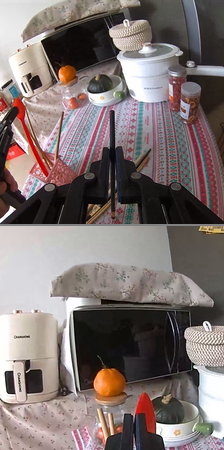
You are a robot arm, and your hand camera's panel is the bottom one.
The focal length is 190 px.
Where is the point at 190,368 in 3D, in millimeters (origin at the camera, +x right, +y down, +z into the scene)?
(321, 119, 702)

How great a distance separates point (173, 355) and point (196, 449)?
15.08 inches

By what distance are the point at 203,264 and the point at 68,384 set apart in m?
0.85

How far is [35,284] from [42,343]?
396 mm

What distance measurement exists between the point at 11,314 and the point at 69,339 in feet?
0.72

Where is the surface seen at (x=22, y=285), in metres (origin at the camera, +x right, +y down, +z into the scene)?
(-0.432, -0.266, 0.794)

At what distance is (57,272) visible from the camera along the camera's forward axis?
0.86 meters

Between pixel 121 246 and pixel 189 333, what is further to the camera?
pixel 121 246

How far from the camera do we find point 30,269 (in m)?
0.81

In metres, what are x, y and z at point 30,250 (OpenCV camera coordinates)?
(-0.421, -0.458, 0.804)

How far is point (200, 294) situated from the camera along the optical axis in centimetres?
66.1

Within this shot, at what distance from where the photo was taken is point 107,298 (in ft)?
1.81

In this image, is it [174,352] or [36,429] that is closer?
[36,429]

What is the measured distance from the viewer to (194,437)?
0.38 m

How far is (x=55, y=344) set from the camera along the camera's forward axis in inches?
25.11

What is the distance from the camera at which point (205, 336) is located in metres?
0.45

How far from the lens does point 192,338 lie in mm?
485

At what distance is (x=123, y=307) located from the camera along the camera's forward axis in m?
0.60

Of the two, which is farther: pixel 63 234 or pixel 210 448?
pixel 63 234

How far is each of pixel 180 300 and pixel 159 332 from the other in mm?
151

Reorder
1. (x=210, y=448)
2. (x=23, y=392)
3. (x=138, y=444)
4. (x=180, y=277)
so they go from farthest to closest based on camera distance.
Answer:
(x=180, y=277)
(x=23, y=392)
(x=210, y=448)
(x=138, y=444)

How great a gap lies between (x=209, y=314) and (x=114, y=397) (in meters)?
0.65

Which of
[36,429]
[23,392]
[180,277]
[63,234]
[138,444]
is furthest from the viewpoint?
[63,234]
